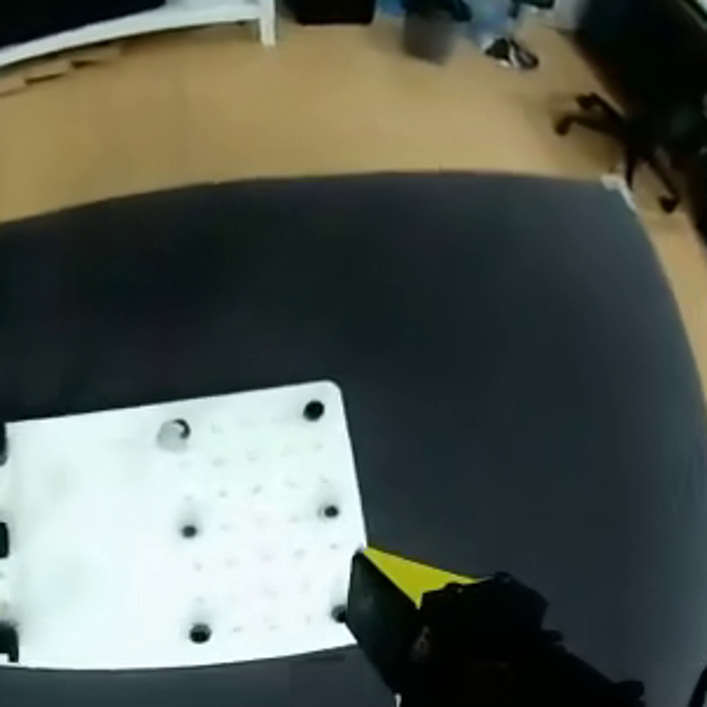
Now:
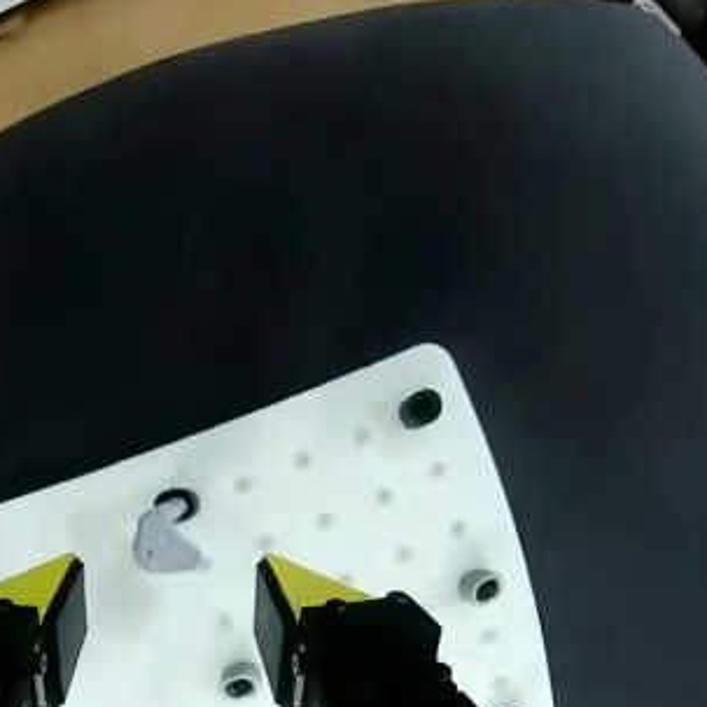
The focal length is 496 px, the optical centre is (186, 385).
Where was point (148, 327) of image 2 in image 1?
[183, 341]
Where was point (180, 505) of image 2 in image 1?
[181, 428]
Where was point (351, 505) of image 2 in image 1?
[266, 452]
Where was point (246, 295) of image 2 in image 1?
[239, 336]
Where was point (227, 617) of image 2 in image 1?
[190, 497]
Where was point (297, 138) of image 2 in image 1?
[291, 255]
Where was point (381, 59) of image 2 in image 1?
[361, 211]
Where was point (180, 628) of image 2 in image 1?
[163, 497]
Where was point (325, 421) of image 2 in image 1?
[262, 406]
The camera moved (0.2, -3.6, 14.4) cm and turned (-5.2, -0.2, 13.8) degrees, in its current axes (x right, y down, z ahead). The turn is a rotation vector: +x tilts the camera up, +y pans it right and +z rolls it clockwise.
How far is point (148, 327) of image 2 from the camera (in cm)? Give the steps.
Match in image 1: (183, 341)
Lens distortion: small
With the camera's turn undone = (183, 341) rotated by (5.2, 0.2, -13.8) degrees = (169, 297)
Shift in y = 297 − 327 = -30 px
Pixels from centre = 297 − 385 = -88 px
Depth = (focal length × move down − pixels from centre × move ahead) ÷ shift = (496 × (-3.6) − (-88) × 14.4) ÷ (-30) = (-1785.6 − (-1267.2)) ÷ (-30) = -518.4 ÷ (-30) = 17.3 cm
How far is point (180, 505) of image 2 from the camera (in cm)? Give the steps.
Match in image 1: (181, 428)
Lens distortion: small
With the camera's turn undone = (181, 428) rotated by (5.2, 0.2, -13.8) degrees = (188, 383)
Shift in y = 383 − 505 = -122 px
Pixels from centre = 383 − 385 = -2 px
Depth = (focal length × move down − pixels from centre × move ahead) ÷ shift = (496 × (-3.6) − (-2) × 14.4) ÷ (-122) = (-1785.6 − (-28.8)) ÷ (-122) = -1756.8 ÷ (-122) = 14.4 cm
